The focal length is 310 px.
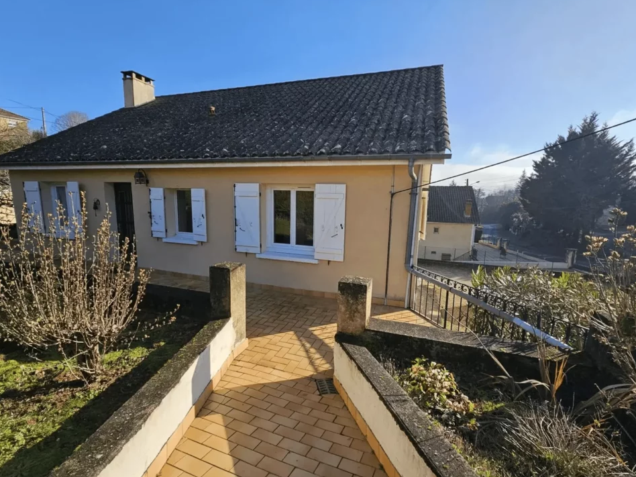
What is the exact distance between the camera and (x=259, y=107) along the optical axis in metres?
9.83

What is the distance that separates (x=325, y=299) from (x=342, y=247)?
1.23m

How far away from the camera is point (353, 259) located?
641 cm

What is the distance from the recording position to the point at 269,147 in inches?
265

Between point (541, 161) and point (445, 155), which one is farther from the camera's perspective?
point (541, 161)

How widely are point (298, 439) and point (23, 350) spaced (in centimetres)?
461

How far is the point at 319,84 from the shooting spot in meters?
10.9

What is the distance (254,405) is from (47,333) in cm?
252

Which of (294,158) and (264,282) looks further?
(264,282)

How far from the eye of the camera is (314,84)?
1093cm

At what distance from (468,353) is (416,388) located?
0.86 meters

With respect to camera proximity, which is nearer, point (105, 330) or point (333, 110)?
point (105, 330)

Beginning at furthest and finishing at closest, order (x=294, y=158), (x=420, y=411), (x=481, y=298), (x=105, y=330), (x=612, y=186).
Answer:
(x=612, y=186) → (x=294, y=158) → (x=481, y=298) → (x=105, y=330) → (x=420, y=411)

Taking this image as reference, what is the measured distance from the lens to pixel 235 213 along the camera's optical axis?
712 cm

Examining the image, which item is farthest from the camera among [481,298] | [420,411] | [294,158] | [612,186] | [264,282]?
[612,186]

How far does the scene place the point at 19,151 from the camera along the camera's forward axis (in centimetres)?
991

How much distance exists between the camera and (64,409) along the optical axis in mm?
3374

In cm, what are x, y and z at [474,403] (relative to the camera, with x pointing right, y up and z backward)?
(157, -165, -307)

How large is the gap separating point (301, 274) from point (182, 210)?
3830 millimetres

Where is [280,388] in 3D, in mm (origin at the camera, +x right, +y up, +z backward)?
(-452, -1794, -3752)

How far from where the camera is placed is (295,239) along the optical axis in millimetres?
7143

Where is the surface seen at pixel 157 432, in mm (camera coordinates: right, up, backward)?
(-1339, -1617, -2631)

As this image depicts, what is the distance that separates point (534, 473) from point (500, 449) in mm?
342
